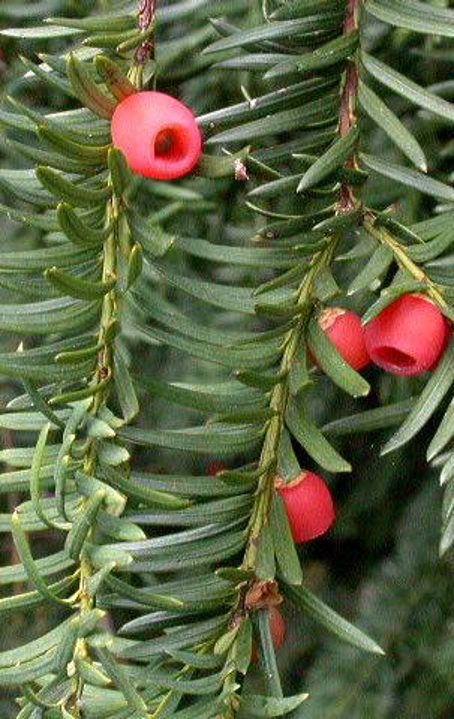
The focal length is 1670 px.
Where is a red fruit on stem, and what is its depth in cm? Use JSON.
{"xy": [156, 135], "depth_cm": 17.6}
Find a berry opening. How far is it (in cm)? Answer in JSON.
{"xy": [394, 357], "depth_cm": 18.9}
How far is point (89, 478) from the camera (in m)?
0.177
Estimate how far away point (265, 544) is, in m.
0.183
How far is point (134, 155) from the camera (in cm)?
17.9
